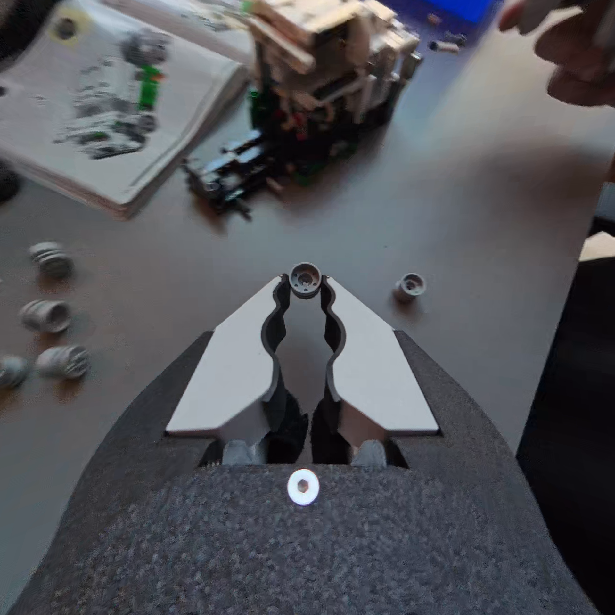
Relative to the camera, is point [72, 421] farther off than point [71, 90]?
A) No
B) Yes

A) No

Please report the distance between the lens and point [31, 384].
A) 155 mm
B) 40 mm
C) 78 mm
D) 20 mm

A) 155 mm

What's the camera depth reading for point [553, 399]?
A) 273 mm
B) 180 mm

B) 180 mm

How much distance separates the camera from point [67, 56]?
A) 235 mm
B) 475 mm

A) 235 mm

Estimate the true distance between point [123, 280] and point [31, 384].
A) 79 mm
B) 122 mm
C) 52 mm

A) 79 mm

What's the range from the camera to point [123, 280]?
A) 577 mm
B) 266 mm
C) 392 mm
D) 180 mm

D) 180 mm

